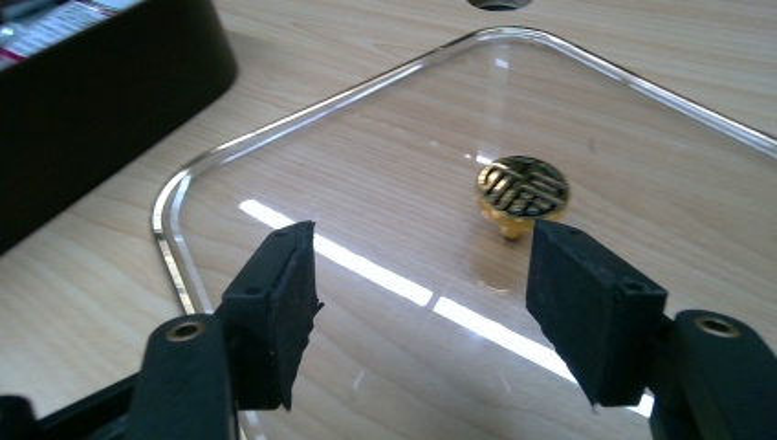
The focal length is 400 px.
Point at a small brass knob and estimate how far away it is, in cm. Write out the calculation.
Position in the image: (521, 184)
Edge pixels: (483, 210), (559, 174)
Size in the image = sqrt((559 - 483)^2 + (210 - 174)^2) = 84 px
True size ≈ 3.1 cm
Distance from the camera = focal length * true size / size in the image = 400 * 3.1 / 84 = 14.8 cm
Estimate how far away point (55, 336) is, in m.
0.153
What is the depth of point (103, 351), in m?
0.148
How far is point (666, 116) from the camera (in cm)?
20.5
